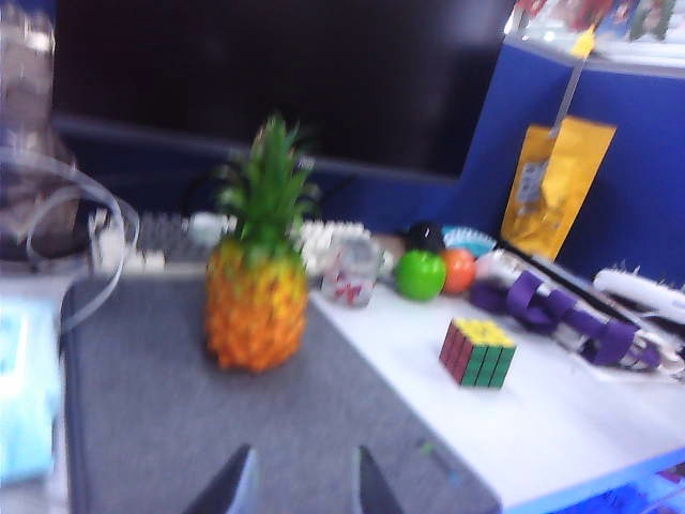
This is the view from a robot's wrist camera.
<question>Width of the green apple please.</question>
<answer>7.6 cm</answer>
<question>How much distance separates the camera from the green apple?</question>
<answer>74.4 cm</answer>
